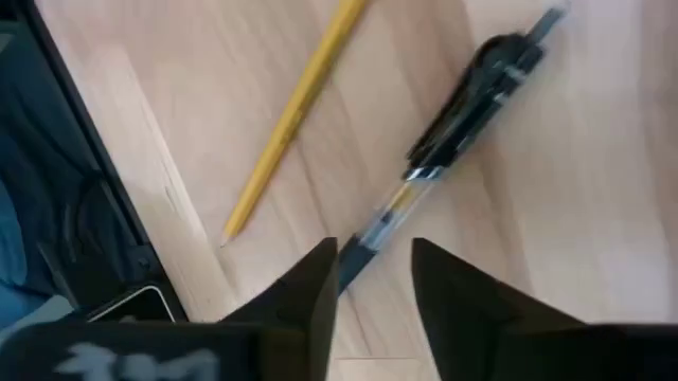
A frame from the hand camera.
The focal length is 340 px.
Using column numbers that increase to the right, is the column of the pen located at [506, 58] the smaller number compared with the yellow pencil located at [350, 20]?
No.

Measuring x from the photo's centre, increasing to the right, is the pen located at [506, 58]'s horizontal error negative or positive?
Positive.

